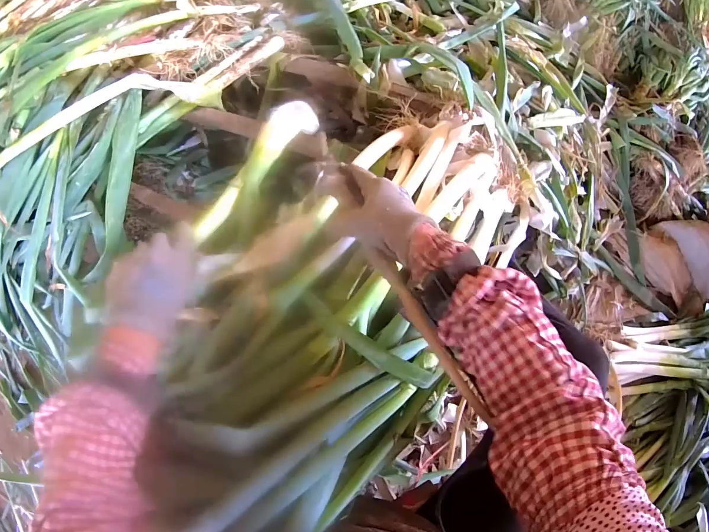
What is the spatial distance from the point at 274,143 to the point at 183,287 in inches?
9.87

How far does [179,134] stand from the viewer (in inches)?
31.42

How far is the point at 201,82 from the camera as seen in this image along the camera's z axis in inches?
21.17

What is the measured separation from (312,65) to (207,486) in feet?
2.340

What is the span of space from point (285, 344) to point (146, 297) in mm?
171

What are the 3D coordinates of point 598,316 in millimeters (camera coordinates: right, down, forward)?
(598, 107, 725)

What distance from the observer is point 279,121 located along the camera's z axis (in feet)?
1.610

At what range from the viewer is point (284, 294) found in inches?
17.59

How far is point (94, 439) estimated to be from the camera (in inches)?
8.32

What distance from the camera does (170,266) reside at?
0.324 metres

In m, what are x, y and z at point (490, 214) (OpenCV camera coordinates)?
(0.215, -0.081, 0.536)

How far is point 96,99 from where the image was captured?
417mm

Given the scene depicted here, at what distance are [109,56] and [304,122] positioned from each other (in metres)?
0.341

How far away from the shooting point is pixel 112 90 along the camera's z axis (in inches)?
16.83

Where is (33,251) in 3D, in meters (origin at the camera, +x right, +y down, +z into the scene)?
(-0.477, -0.032, 0.386)

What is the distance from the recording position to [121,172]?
45.8 cm

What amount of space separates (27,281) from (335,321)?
474mm
